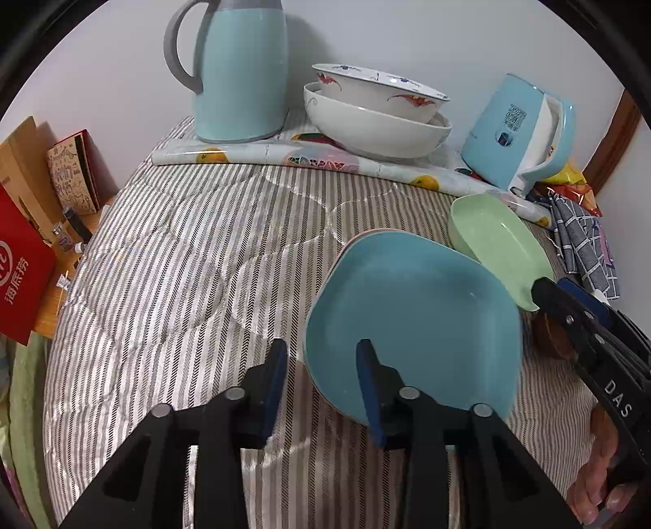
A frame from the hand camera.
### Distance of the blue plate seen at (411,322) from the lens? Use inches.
6.7 inches

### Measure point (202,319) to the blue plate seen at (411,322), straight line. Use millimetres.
149 millimetres

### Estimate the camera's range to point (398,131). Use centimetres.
21.1 centimetres

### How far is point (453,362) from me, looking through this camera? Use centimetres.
15.7 centimetres

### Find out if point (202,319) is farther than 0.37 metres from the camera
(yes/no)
no

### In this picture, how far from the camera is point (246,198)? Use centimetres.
22.3 centimetres

